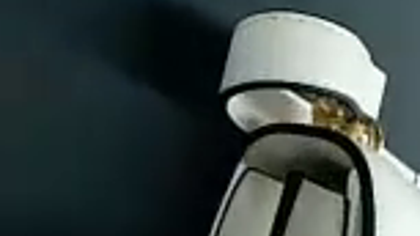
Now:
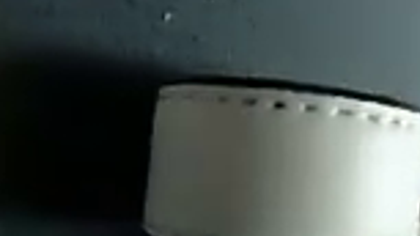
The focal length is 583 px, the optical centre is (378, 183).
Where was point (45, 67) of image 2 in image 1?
[201, 5]
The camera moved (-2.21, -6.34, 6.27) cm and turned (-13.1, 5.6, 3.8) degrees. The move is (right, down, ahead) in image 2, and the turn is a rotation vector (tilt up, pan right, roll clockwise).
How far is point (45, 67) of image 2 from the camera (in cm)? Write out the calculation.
Match in image 1: (201, 5)
Lens distortion: too large to triangulate
Depth ≈ 7.1 cm
